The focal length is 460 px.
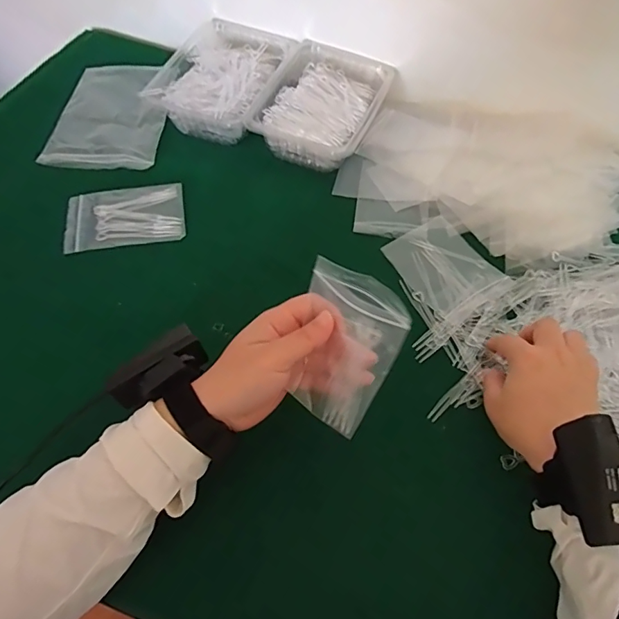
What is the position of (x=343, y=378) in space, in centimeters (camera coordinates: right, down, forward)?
(2.6, 5.2, 34.0)

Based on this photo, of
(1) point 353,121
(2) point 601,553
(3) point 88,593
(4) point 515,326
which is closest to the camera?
(2) point 601,553

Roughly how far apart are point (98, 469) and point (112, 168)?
370 mm

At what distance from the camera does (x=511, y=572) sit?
1.266ft

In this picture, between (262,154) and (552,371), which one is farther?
(262,154)

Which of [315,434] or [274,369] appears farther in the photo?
[315,434]

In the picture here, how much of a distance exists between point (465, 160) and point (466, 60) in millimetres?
156

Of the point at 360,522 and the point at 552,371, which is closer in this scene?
the point at 552,371

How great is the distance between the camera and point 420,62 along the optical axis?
583mm

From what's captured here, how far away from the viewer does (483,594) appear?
1.283 feet

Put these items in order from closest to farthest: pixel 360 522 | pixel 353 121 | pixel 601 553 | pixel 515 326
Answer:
pixel 601 553 → pixel 515 326 → pixel 360 522 → pixel 353 121

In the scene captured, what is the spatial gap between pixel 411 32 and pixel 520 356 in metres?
0.43

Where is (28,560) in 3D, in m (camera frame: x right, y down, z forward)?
(-0.173, 0.156, 0.288)

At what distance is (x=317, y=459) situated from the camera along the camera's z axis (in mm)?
504

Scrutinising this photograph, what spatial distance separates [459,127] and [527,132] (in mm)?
77

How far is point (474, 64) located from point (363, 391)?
467 mm

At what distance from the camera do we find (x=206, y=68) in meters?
0.58

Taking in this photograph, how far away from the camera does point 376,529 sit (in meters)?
0.47

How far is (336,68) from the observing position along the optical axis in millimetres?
597

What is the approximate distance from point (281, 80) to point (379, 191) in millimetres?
184

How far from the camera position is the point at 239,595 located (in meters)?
0.46

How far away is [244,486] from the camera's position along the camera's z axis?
494 mm

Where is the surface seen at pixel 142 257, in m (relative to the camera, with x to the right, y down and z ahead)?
(-0.170, -0.052, 0.494)
